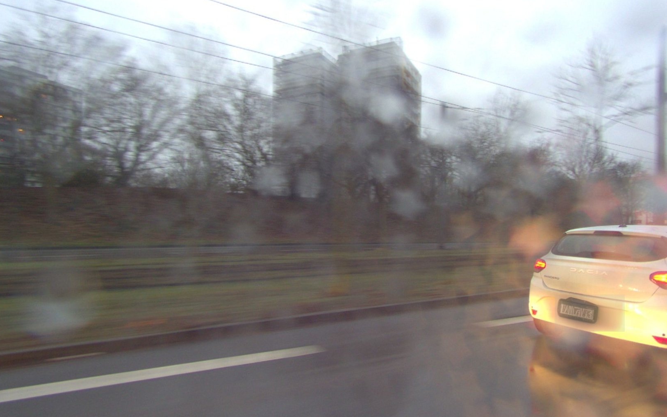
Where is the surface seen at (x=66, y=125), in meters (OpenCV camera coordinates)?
(-16.78, -5.01, 25.03)

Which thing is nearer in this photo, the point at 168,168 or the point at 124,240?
the point at 124,240

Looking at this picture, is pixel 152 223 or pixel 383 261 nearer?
pixel 383 261

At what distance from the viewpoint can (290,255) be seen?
15.7m

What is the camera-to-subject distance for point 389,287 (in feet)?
26.7

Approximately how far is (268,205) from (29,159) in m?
16.9

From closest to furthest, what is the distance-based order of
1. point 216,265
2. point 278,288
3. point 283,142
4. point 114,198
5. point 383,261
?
point 278,288 < point 216,265 < point 383,261 < point 114,198 < point 283,142

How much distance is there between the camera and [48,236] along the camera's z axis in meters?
21.2

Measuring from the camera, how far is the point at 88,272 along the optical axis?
30.4 feet

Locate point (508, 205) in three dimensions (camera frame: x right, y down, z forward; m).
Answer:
(24.28, -0.38, 56.84)

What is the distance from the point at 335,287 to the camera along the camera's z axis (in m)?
7.26

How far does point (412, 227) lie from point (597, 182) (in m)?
26.1

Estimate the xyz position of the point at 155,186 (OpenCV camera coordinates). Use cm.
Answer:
(-1391, -163, 3112)

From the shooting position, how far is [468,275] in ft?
33.3

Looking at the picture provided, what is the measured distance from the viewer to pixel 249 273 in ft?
31.6

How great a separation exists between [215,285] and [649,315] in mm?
6803

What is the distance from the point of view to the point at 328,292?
726 cm

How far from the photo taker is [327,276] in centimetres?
940

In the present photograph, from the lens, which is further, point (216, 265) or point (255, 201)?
point (255, 201)

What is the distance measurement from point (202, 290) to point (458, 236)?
118 feet

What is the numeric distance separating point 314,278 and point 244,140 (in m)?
21.9

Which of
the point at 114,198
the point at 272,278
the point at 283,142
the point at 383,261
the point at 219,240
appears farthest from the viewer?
the point at 283,142

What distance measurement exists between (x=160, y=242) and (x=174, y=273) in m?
14.1
